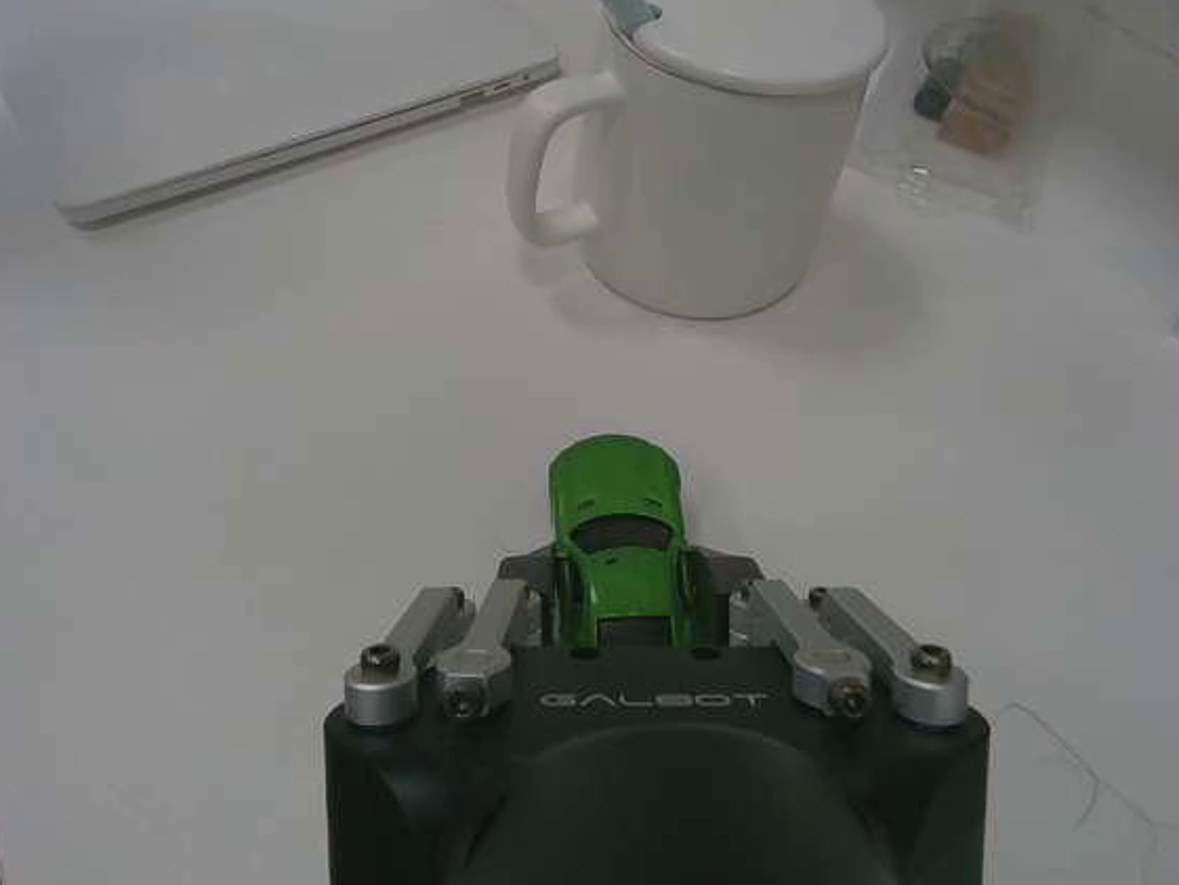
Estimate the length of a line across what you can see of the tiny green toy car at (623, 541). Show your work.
Physical size: about 3.3 cm
Edges: (555, 546), (685, 538)
Size in pixels = sqrt((685 - 555)^2 + (546 - 538)^2) = 130 px
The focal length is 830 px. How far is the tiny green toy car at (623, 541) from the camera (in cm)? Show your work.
Depth = focal length * physical size / size in pixels = 830 * 3.3 / 130 = 21.1 cm
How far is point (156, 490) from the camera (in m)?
0.237
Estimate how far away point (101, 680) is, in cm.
20.5
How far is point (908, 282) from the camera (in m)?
0.315
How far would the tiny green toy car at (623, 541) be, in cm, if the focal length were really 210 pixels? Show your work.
Depth = focal length * physical size / size in pixels = 210 * 3.3 / 130 = 5.3 cm
